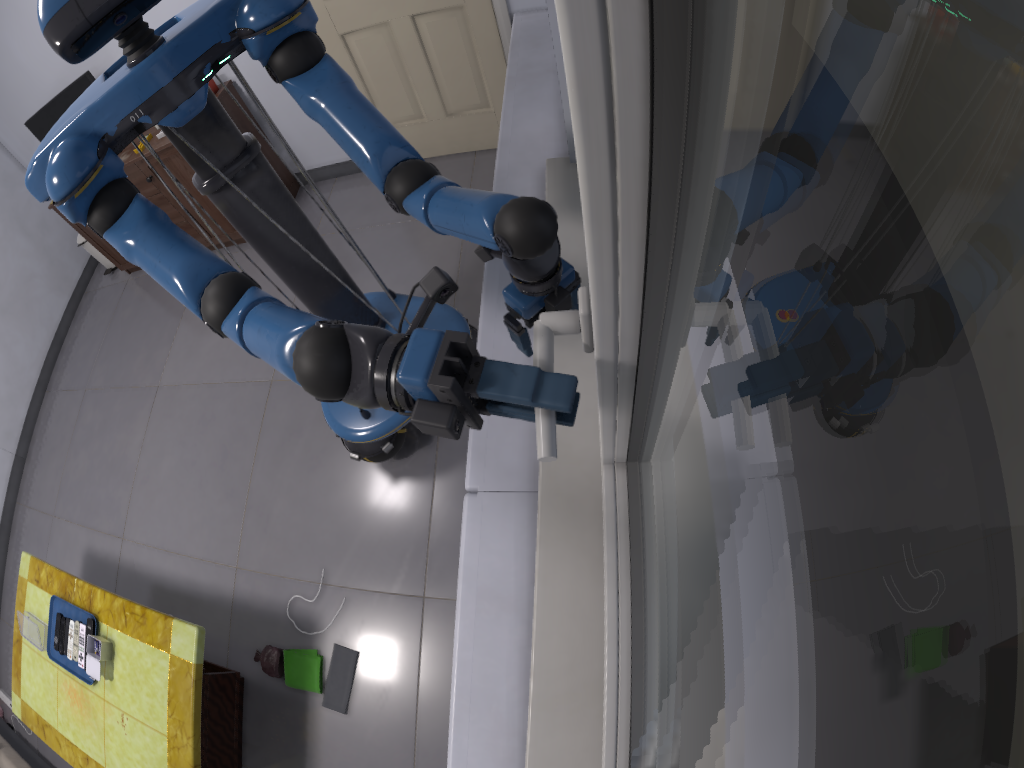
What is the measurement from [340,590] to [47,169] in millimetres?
1504

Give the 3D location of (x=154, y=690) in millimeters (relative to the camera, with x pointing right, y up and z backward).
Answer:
(-1098, -941, -1052)

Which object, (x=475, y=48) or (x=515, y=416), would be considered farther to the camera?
(x=475, y=48)

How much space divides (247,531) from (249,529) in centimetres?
1.3

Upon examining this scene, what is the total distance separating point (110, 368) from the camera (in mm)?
2293

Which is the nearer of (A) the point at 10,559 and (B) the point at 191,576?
(B) the point at 191,576

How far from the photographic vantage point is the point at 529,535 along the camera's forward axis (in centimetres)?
81.2

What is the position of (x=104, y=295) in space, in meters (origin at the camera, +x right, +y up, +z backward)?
(-2.830, 0.615, -2.626)

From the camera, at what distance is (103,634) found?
1151mm

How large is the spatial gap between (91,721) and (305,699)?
0.853m

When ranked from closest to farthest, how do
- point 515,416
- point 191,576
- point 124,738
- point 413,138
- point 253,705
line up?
point 515,416, point 124,738, point 253,705, point 191,576, point 413,138

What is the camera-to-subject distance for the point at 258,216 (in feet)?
3.421

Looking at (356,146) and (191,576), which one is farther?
(191,576)

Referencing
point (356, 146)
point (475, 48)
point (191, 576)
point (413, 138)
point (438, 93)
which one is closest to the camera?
point (356, 146)

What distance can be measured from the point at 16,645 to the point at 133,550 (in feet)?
2.616

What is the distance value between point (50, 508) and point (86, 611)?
57.20 inches

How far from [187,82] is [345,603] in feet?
5.133

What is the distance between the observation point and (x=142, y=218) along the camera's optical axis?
0.622m

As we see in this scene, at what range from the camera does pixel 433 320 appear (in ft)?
5.297

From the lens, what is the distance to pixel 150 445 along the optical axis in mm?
1988

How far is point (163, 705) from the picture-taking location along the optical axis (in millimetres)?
1028

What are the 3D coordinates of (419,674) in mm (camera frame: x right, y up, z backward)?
(-297, -932, -1399)

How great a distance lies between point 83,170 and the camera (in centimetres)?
53.4
